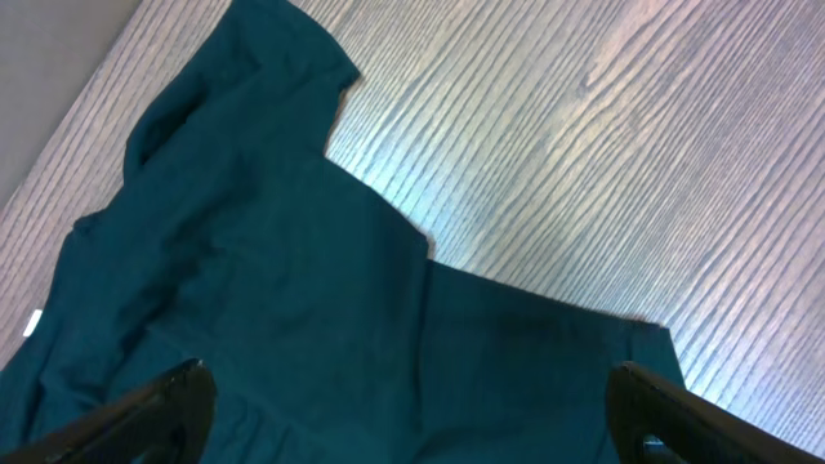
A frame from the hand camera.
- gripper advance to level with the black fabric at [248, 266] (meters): 0.246
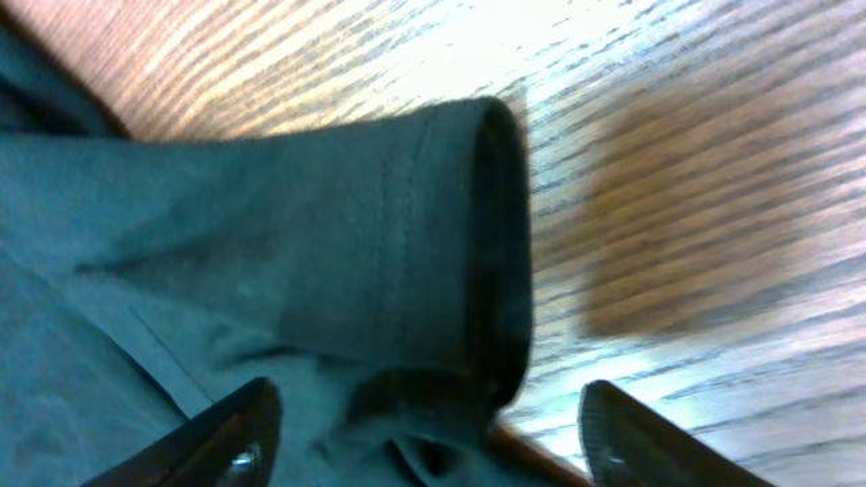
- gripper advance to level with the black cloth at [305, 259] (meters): 0.036
